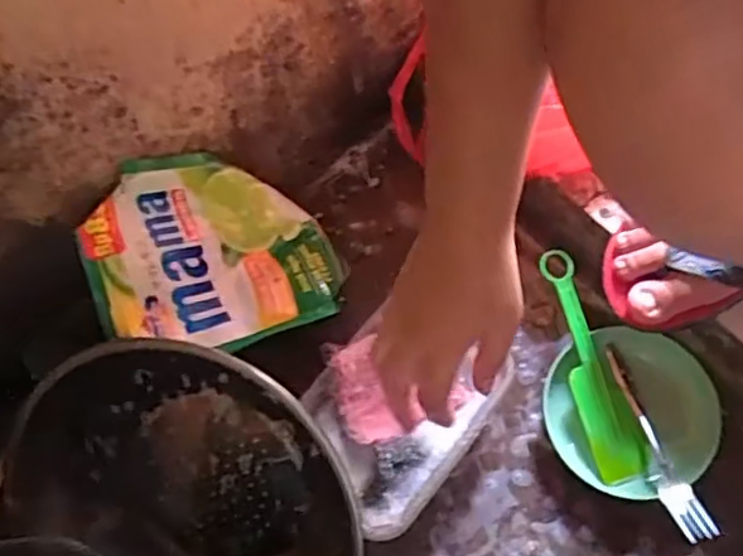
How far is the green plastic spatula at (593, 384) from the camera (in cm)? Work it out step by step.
Edges: (547, 251), (626, 481)
Actual size ~ 19.8 cm
Size in the image = sqrt((626 - 547)**2 + (481 - 251)**2) = 243 px
Focal length ~ 730 px
Depth = focal length * actual size / size in the image = 730 * 19.8 / 243 = 59.5 cm
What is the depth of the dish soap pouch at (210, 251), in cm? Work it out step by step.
Edges: (79, 257), (340, 259)
Actual size ~ 19.9 cm
Size in the image = sqrt((340 - 79)**2 + (259 - 257)**2) = 261 px
Depth = focal length * actual size / size in the image = 730 * 19.9 / 261 = 55.7 cm
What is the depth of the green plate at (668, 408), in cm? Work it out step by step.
Edges: (542, 413), (722, 413)
Actual size ~ 14.6 cm
Size in the image = 722 - 542 = 180 px
Depth = focal length * actual size / size in the image = 730 * 14.6 / 180 = 59.2 cm
